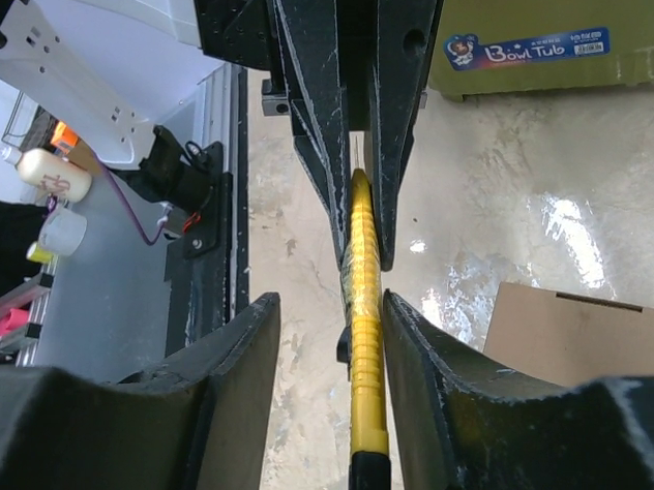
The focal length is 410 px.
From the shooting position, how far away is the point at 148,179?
52.2cm

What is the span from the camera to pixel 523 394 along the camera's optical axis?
6.1cm

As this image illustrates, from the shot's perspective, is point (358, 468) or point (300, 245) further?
point (300, 245)

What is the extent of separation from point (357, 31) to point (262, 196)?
1.445ft

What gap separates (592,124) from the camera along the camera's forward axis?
13.65 inches

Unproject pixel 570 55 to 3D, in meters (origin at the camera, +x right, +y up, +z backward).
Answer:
(0.188, 0.146, -0.309)

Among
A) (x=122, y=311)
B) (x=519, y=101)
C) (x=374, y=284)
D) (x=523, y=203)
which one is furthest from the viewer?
(x=122, y=311)

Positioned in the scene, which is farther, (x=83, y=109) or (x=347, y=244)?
(x=83, y=109)

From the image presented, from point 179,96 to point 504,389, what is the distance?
2.900 ft

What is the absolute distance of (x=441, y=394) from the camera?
0.224 feet

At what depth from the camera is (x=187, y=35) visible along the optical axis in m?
0.27

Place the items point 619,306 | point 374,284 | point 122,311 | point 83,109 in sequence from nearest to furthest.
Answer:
point 374,284 < point 619,306 < point 83,109 < point 122,311

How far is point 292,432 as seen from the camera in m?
0.41

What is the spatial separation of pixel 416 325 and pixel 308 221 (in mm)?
399

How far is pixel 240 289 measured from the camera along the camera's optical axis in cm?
52.8

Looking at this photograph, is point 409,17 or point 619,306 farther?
point 619,306

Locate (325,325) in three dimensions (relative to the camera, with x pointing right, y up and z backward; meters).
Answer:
(-0.002, -0.085, -0.431)

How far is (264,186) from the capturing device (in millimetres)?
575

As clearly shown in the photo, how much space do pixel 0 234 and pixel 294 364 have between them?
835 millimetres

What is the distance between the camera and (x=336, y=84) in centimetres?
14.2

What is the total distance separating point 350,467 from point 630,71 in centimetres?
36.4

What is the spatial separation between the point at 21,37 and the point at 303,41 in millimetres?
348

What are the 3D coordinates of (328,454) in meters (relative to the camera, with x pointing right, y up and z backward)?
(0.001, -0.196, -0.376)
